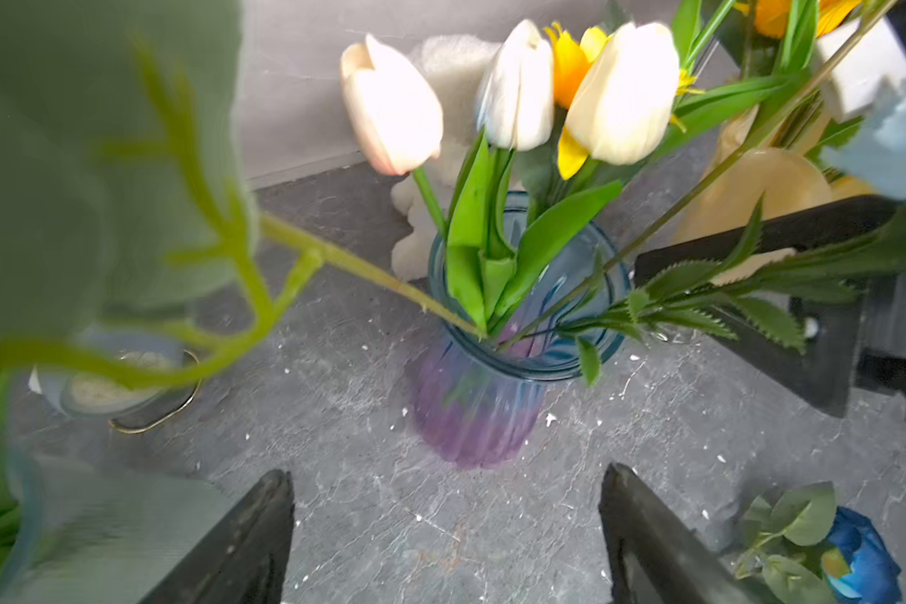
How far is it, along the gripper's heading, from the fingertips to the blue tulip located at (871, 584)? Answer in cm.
Still 10.4 centimeters.

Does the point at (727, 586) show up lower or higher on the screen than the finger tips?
The point at (727, 586) is lower in the image.

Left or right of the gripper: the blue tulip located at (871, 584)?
Hmm, right.

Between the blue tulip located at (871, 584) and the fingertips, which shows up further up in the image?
The fingertips are further up in the image.

